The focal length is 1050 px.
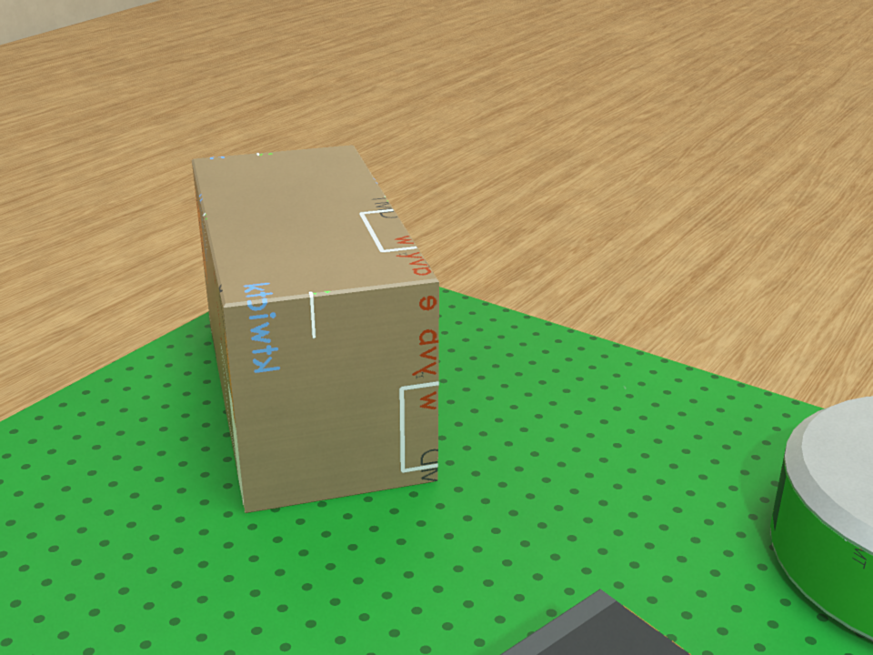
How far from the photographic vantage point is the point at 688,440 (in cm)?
36.5

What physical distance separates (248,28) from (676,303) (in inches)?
88.87

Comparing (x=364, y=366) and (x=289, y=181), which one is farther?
(x=289, y=181)

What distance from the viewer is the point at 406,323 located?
1.023 ft

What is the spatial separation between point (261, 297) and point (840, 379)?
4.817ft

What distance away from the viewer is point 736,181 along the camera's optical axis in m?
2.333

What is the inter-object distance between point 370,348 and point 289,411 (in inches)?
1.22

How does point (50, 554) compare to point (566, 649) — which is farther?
point (50, 554)

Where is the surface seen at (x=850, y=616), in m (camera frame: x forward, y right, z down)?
(0.281, 0.111, 0.077)

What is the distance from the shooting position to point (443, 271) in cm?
192.7

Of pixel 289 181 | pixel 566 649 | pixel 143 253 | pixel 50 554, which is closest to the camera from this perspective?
pixel 566 649

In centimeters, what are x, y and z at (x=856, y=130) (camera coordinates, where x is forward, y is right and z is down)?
(264.7, 105.6, -49.6)

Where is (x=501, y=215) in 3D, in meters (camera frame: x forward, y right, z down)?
(2.159, 0.134, -0.231)

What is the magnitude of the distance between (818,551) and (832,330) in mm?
1556

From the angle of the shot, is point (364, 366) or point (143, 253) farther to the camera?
point (143, 253)

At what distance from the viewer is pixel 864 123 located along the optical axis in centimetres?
269.8

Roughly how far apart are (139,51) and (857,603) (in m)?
3.328

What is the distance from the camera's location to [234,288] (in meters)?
0.302

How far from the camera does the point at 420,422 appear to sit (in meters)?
0.330

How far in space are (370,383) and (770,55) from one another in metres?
3.276

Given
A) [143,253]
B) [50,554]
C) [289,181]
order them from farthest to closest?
[143,253] > [289,181] > [50,554]

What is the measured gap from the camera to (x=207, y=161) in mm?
394

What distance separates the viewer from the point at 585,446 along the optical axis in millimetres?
362
